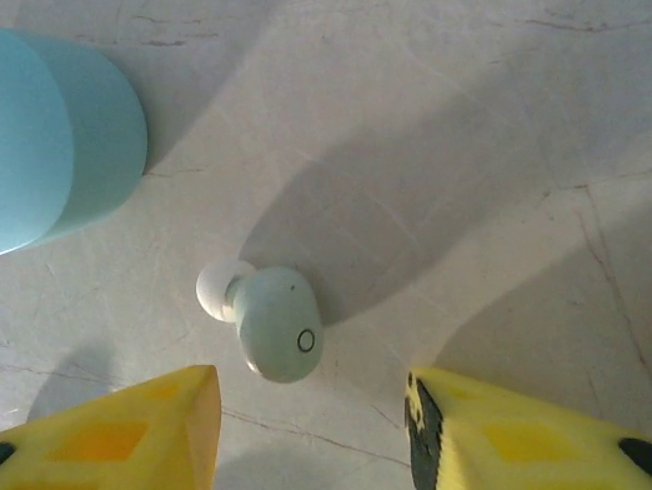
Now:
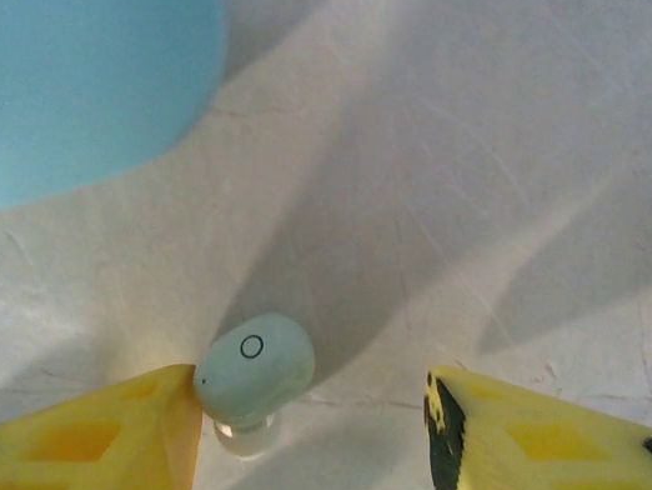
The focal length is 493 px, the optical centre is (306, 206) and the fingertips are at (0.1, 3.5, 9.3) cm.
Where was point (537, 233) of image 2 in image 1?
[441, 281]
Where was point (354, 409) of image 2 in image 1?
[285, 435]
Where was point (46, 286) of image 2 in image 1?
[68, 302]
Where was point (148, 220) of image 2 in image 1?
[118, 257]
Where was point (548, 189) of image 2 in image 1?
[444, 236]
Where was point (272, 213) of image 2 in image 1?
[198, 253]
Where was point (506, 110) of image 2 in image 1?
[384, 157]
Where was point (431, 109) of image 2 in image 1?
[311, 160]
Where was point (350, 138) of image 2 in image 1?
[247, 189]
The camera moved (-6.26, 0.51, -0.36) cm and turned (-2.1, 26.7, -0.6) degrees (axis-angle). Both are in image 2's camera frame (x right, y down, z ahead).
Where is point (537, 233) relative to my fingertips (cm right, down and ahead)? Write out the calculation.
Match in image 1: (441, 281)
Lens distortion: small
Without the rotation = (441, 281) rotated by (2.1, -26.7, 0.6) degrees = (206, 261)
Parallax in x = 206 - 537 = -331 px
Pixels from centre = 206 - 306 = -100 px
Depth = (focal length * move right - pixels from centre * move ahead) / parallax = (493 * (-6.26) - (-100) * (-0.36)) / (-331) = (-3086.18 - 36) / (-331) = -3122.18 / (-331) = 9.4 cm
Right of the camera = (x - centre x) * depth / focal length = (537 - 306) * 9.4 / 493 = 4.4 cm
Down from the camera = (y - centre y) * depth / focal length = (233 - 206) * 9.4 / 493 = 0.5 cm
From the fingertips = (right, down, depth) - fingertips = (4.4, 0.5, 9.4) - (0.1, 3.5, 9.3) = (4.3, -3.0, 0.1) cm
Would closing now pinch that exact spot? no
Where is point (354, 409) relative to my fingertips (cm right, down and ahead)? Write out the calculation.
Match in image 1: (285, 435)
Lens distortion: small
Without the rotation = (285, 435) rotated by (2.1, -26.7, 0.6) degrees = (31, 442)
Parallax in x = 31 - 354 = -323 px
Pixels from centre = 31 - 306 = -275 px
Depth = (focal length * move right - pixels from centre * move ahead) / parallax = (493 * (-6.26) - (-275) * (-0.36)) / (-323) = (-3086.18 - 99) / (-323) = -3185.18 / (-323) = 9.9 cm
Right of the camera = (x - centre x) * depth / focal length = (354 - 306) * 9.9 / 493 = 1.0 cm
Down from the camera = (y - centre y) * depth / focal length = (409 - 206) * 9.9 / 493 = 4.1 cm
From the fingertips = (right, down, depth) - fingertips = (1.0, 4.1, 9.9) - (0.1, 3.5, 9.3) = (0.9, 0.6, 0.6) cm
Would closing now pinch that exact spot? yes
